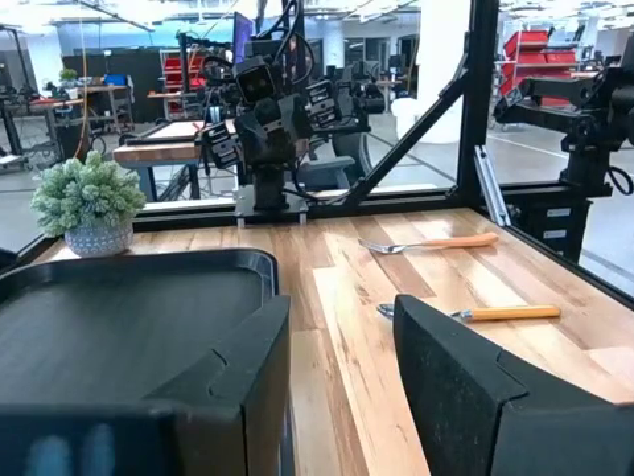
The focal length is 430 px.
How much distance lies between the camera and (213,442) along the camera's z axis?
1.77 inches

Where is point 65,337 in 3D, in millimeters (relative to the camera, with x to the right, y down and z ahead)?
(-257, 102, 427)

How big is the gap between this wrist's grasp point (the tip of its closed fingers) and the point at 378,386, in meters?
0.265

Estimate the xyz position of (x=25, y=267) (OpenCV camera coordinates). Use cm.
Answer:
(-38.7, 4.0, 55.4)

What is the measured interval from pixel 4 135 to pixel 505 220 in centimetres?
629.7

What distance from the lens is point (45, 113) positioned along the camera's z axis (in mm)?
5022

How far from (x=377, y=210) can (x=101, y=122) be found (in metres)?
5.155

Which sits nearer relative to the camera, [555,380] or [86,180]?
[555,380]

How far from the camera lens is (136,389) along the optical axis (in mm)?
347

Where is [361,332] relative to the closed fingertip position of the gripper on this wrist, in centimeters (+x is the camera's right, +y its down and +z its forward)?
(3.6, 7.4, 31.9)

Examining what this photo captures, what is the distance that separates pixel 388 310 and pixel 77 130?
5660mm

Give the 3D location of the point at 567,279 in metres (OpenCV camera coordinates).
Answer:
(0.300, 0.050, 0.516)

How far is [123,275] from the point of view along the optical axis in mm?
568

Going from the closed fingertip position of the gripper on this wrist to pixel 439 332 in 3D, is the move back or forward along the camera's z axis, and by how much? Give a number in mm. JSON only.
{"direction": "back", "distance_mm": 26}

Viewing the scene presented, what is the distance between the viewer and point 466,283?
516 millimetres

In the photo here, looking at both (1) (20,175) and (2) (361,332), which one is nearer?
(2) (361,332)

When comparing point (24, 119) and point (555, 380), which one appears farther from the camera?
point (24, 119)

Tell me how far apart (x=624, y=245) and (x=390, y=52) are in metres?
3.411

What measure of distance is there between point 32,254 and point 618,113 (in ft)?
3.184

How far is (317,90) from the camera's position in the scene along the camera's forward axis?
58.1 centimetres

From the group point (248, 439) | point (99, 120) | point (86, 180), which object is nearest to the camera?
point (248, 439)

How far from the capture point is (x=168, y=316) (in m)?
0.461

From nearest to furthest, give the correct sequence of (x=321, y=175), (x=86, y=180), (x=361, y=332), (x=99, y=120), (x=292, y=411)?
(x=292, y=411), (x=361, y=332), (x=86, y=180), (x=321, y=175), (x=99, y=120)

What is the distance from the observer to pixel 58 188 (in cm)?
58.6

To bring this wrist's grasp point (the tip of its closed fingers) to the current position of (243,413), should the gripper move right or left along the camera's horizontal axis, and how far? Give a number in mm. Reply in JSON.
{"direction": "left", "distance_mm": 18}

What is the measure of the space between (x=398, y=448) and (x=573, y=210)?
70.3 centimetres

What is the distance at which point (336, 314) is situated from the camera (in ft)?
1.521
